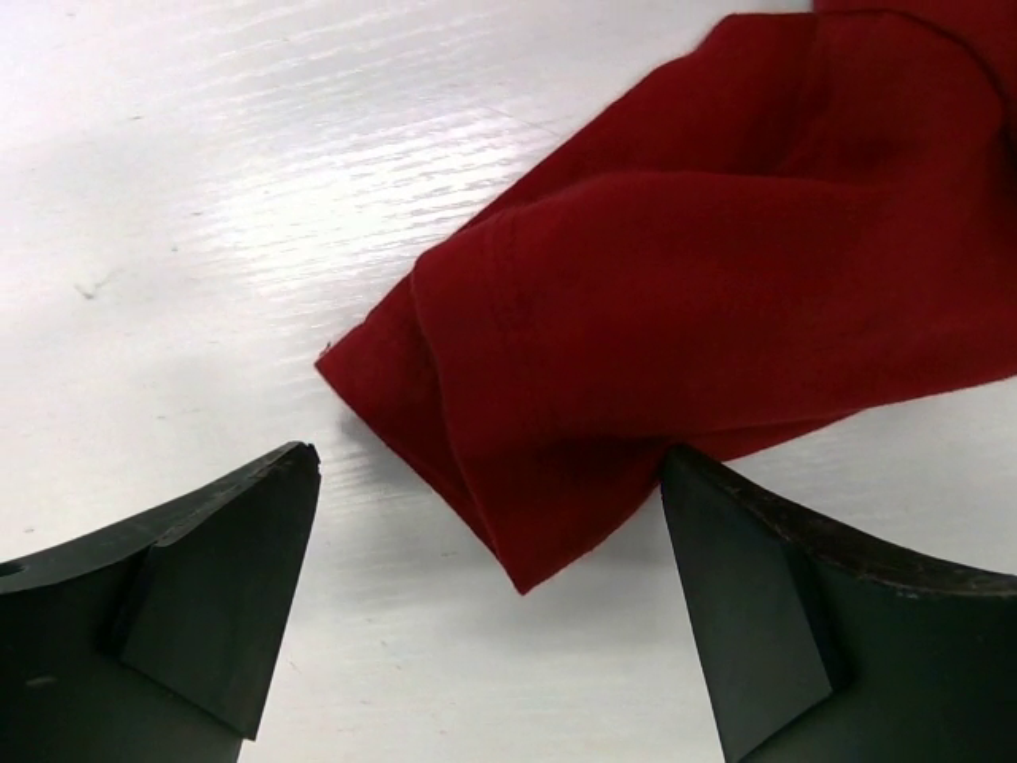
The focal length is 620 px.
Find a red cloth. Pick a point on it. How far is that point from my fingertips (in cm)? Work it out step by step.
Where the fingertips would meet: pixel (488, 458), depth ≈ 14.9 cm
Red cloth: pixel (765, 253), depth ≈ 12.0 cm
Forward = object depth - fingertip depth = 12.0 - 14.9 = -2.9 cm
Right of the fingertips ≈ 5.5 cm
Down from the fingertips ≈ -4.3 cm
Total distance = √(forward² + right² + down²) = √((-2.9)² + 5.5² + (-4.3)²) = 7.6 cm
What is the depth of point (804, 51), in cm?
11.8
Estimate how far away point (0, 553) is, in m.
0.18
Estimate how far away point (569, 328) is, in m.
0.12
